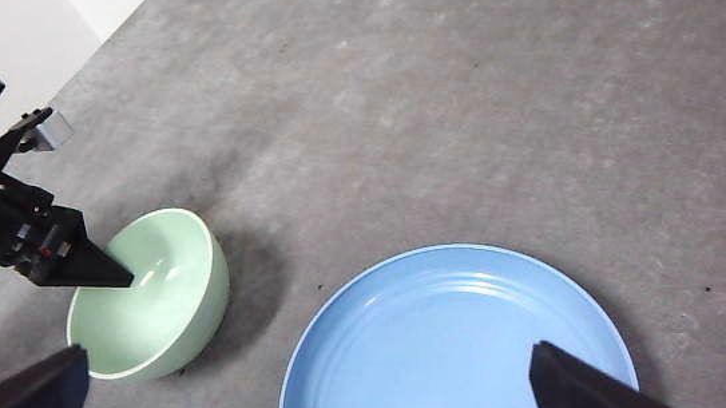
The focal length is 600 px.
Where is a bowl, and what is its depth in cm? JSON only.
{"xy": [159, 286], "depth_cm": 49.9}
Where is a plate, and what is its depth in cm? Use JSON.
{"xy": [459, 395], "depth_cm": 35.3}
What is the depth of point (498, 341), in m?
0.363
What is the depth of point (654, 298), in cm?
34.5
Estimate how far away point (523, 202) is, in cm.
41.8
